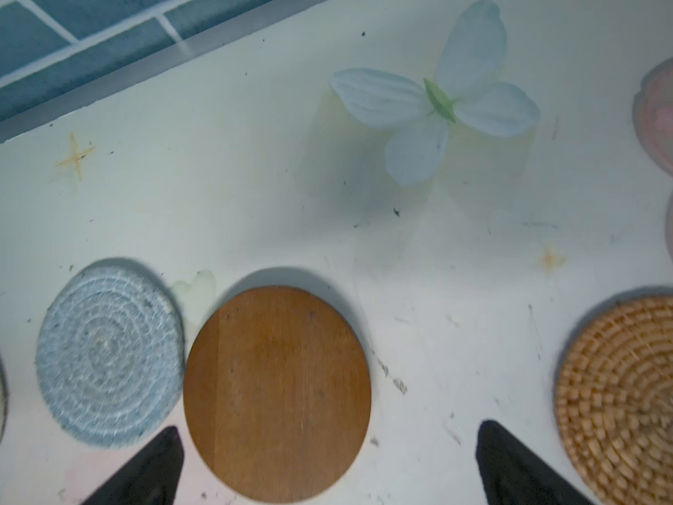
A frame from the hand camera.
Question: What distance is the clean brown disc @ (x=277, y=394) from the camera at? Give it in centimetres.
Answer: It's about 17.1 cm away.

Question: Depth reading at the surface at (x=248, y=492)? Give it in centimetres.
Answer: 16.6 cm, roughly.

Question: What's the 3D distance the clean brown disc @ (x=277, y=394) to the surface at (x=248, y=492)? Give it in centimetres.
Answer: Somewhere around 5.3 cm.

